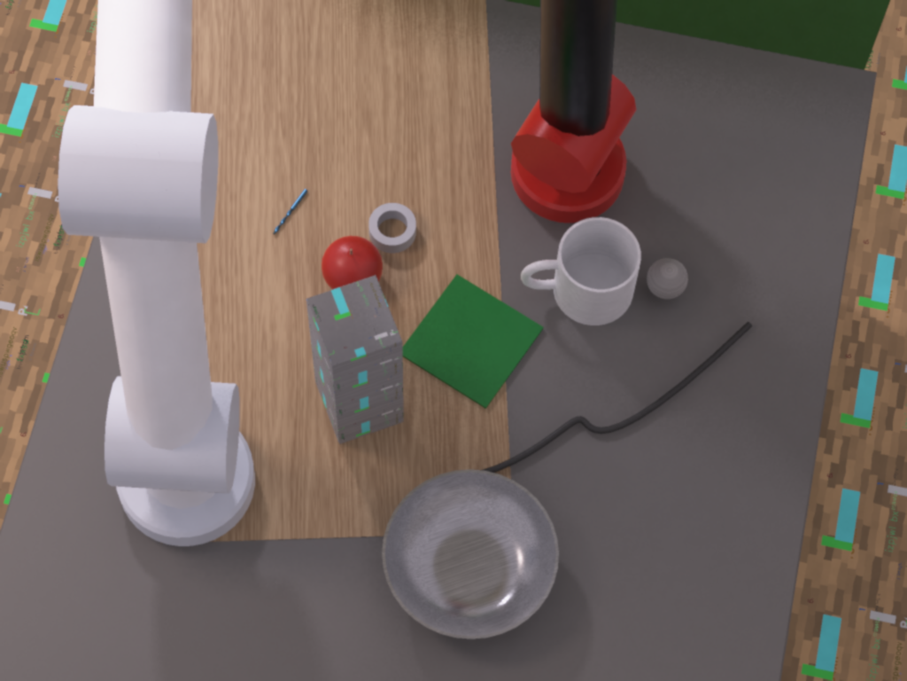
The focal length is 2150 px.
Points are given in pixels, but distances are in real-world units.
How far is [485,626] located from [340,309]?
1.126 ft

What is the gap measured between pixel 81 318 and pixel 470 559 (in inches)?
18.89

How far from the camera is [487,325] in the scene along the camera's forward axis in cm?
223.2

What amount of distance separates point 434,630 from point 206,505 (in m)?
0.258

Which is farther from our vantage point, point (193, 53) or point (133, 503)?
point (193, 53)

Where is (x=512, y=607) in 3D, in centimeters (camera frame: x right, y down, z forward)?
(5.8, 26.1, 210.1)

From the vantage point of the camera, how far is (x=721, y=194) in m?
2.303

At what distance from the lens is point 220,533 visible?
6.985 feet

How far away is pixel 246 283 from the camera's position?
2252 millimetres

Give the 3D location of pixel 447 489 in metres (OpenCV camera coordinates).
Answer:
(-0.006, 0.148, 2.138)

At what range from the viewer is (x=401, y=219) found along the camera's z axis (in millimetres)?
2280

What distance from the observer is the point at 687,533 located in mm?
2151

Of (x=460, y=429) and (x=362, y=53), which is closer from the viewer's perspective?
(x=460, y=429)

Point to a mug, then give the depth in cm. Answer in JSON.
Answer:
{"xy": [592, 271], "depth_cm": 226.0}

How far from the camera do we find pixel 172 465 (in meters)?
1.997

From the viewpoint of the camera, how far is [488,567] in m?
2.129

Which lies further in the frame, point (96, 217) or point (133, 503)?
point (133, 503)

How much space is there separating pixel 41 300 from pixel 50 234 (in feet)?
0.355
